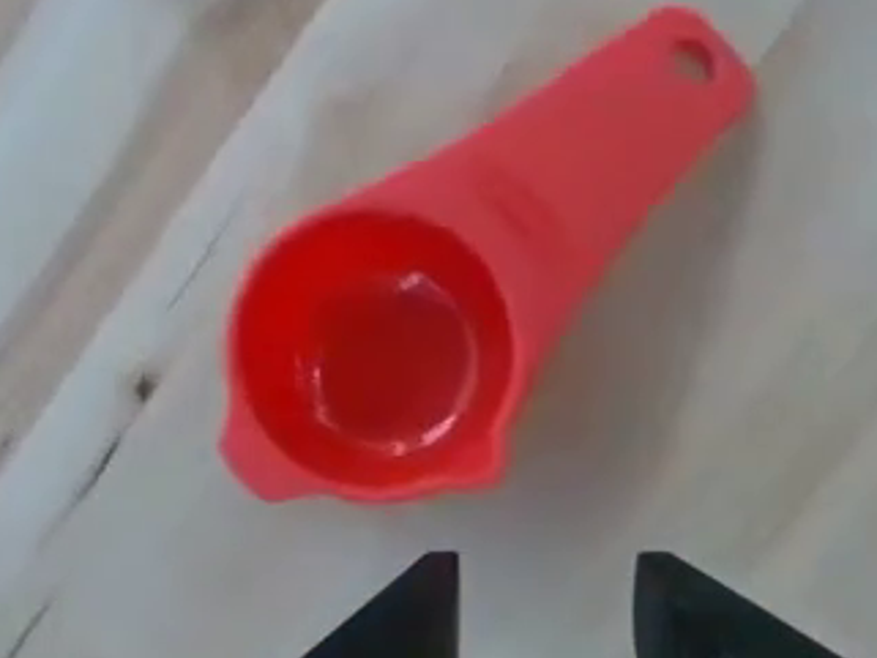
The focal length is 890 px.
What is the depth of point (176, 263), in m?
0.213
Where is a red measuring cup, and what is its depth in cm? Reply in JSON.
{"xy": [408, 298], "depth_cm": 19.9}
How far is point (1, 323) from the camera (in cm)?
21.9
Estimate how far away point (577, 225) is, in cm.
17.9
